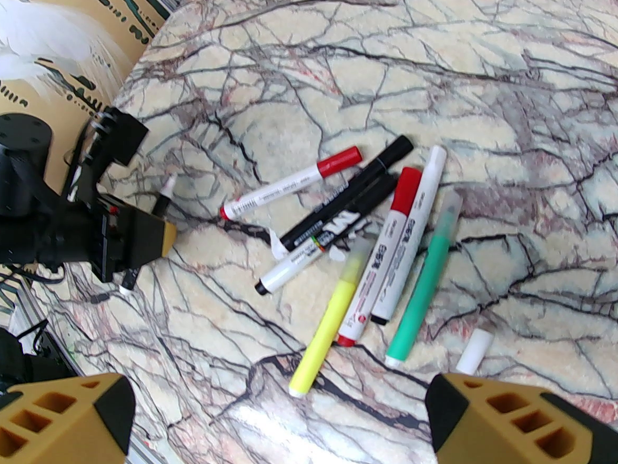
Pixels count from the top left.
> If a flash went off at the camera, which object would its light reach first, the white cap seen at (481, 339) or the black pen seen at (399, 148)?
The white cap.
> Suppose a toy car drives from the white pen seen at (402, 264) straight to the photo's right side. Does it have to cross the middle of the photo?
No.
